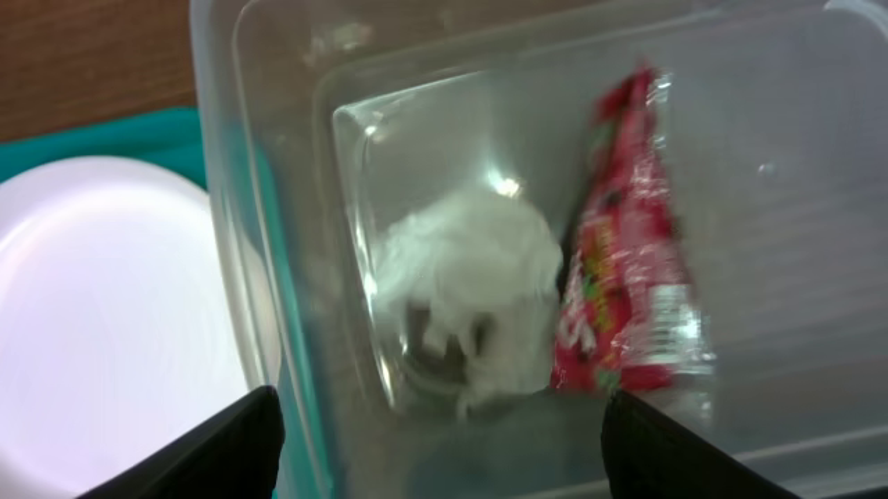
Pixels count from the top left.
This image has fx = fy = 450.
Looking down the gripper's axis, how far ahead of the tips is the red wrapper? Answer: 8.0 centimeters.
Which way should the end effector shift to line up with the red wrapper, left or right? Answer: Right.
